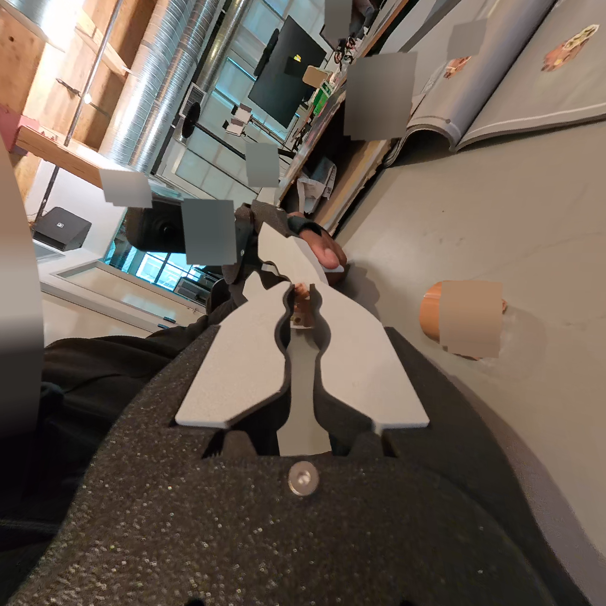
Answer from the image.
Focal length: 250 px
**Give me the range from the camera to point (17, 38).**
2.07 m

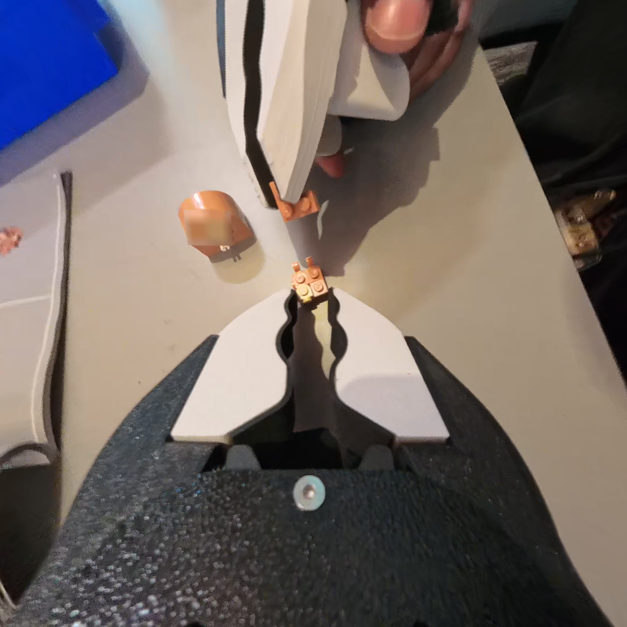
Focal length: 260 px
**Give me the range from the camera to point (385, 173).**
0.16 m

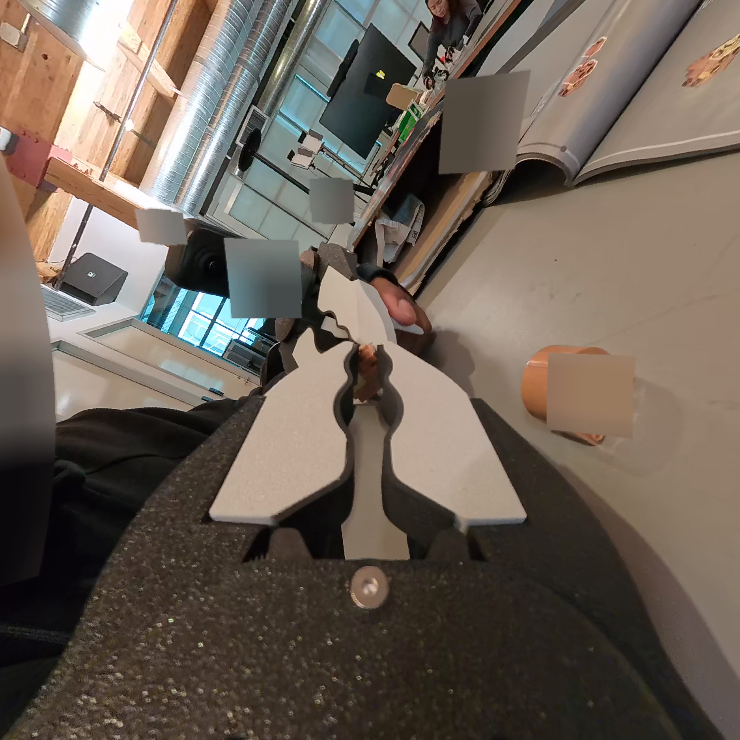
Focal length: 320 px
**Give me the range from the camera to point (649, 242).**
0.14 m

